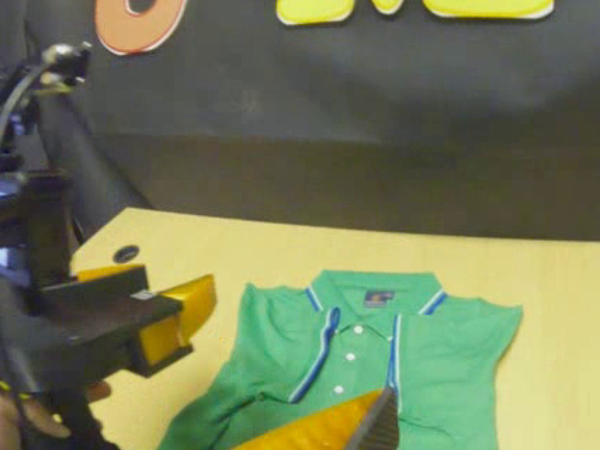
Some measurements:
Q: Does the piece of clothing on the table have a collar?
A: Yes, it has a collar.
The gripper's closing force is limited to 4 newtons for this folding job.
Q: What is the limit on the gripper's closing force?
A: 4 newtons.
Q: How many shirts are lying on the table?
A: Just one.
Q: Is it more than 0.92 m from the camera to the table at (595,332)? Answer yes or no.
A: no
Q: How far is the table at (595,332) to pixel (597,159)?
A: approximately 0.243 m
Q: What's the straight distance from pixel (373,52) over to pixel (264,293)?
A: approximately 0.365 m
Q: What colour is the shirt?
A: Green, with blue and white trim.
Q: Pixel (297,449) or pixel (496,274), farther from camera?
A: pixel (496,274)
